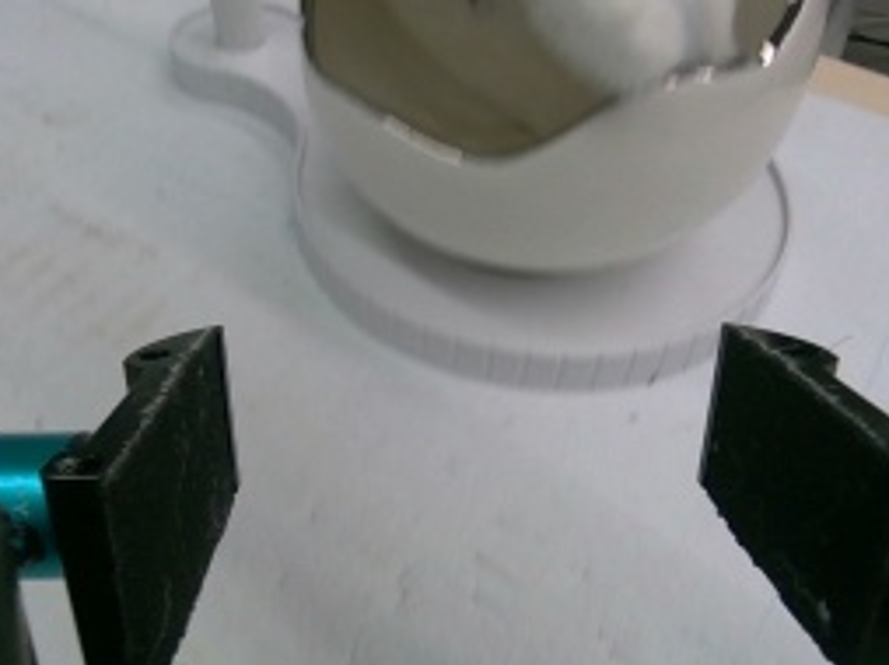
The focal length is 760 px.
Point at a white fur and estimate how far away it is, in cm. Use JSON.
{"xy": [624, 43], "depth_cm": 15.0}
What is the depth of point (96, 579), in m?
0.074
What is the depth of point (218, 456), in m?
0.108
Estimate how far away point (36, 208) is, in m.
0.264
